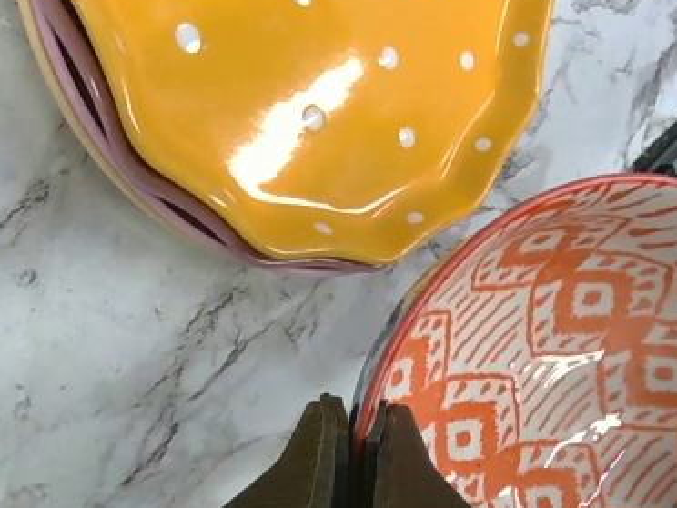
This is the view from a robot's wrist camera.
From where the picture was taken, point <131, 386> is about 27.0 cm away.
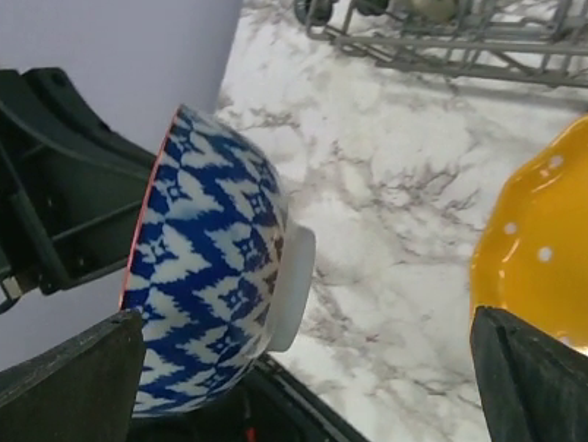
From where the picture was taken, point <269, 179> is about 19.2 cm away.
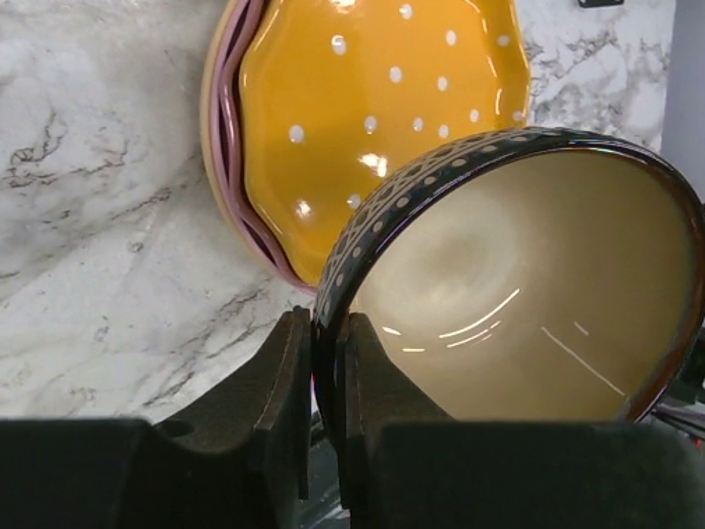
From where the picture was taken, point <559, 244> is about 17.3 cm away.
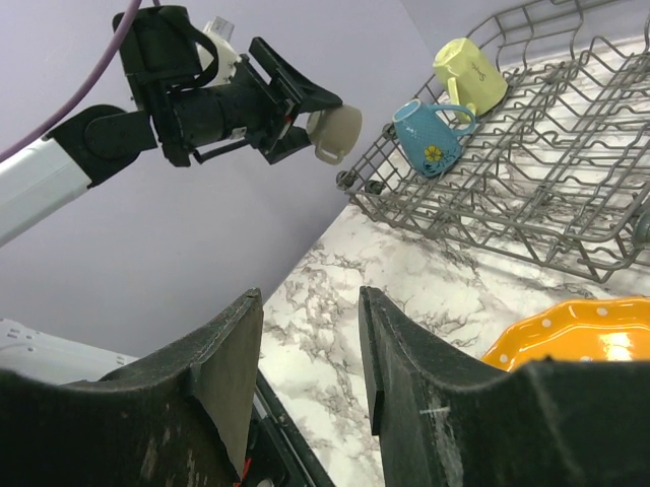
From where the picture was taken, point <73, 325> is about 67.6 cm away.
